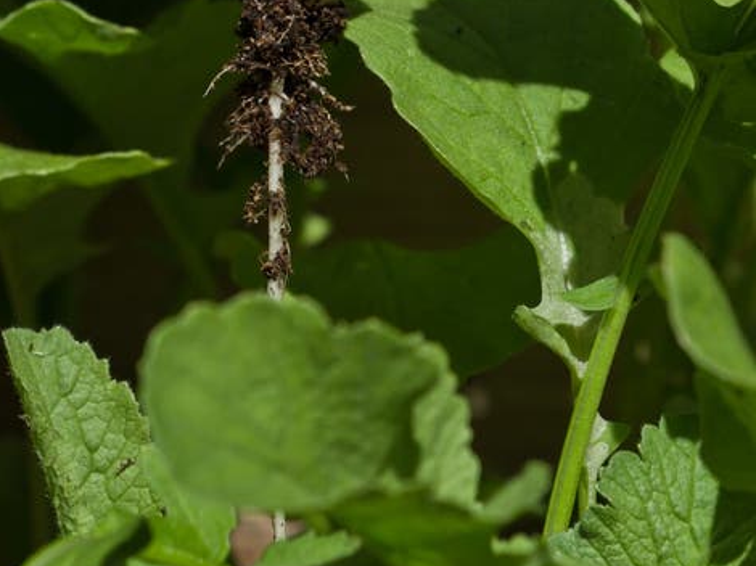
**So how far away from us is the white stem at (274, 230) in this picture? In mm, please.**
413 millimetres.

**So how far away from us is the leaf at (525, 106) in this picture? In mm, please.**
424 millimetres.

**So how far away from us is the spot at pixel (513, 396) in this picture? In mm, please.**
587 millimetres.

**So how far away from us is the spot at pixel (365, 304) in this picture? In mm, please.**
462 millimetres.

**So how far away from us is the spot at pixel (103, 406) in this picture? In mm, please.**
381 millimetres.

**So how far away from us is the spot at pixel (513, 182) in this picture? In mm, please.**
410 millimetres.

